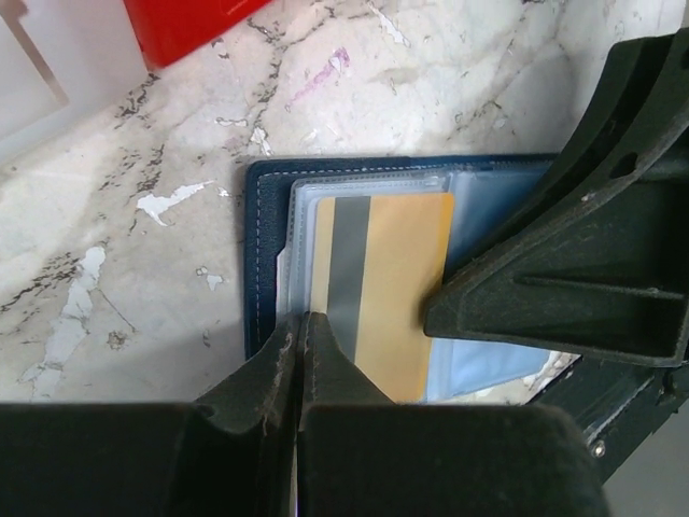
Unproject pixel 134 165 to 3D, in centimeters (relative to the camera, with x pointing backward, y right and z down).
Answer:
(-11.7, -5.4, -2.4)

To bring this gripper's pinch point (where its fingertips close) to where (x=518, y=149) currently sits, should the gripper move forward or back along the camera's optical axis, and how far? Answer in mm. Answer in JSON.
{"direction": "forward", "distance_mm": 46}

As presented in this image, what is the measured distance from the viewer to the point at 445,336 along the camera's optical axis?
0.555 feet

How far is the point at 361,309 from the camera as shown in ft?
0.525

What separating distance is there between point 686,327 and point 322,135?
0.128 meters

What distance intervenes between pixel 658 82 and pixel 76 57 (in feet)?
0.507

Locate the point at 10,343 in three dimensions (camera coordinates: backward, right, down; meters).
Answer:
(-0.111, -0.083, 0.021)

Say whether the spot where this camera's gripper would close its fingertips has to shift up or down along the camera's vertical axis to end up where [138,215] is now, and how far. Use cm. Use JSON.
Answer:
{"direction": "up", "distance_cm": 3.2}

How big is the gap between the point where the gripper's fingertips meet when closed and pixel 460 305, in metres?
0.055

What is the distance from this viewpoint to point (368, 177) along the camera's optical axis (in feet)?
0.488

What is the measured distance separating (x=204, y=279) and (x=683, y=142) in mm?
147

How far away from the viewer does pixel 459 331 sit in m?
0.166

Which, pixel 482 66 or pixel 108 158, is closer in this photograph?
pixel 108 158

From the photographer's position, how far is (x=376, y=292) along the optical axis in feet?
0.529

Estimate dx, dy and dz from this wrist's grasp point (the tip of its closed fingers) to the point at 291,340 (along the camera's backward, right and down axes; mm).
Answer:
(34, -1, 0)

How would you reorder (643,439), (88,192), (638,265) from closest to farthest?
(88,192) → (638,265) → (643,439)

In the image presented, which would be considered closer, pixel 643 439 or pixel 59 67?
pixel 59 67

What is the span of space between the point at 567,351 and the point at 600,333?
14mm

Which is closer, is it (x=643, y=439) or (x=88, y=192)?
(x=88, y=192)

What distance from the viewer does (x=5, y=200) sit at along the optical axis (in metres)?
0.104

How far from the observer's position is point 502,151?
0.623 ft

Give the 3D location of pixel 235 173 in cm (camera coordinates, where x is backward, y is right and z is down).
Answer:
(-13.2, -3.1, -2.4)

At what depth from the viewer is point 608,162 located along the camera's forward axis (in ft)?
0.485

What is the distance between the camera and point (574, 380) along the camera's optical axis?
274mm

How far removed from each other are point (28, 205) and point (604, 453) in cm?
35.5

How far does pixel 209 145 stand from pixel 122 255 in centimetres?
3.7

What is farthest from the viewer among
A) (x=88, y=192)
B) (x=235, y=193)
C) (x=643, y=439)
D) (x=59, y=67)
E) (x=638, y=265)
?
(x=643, y=439)
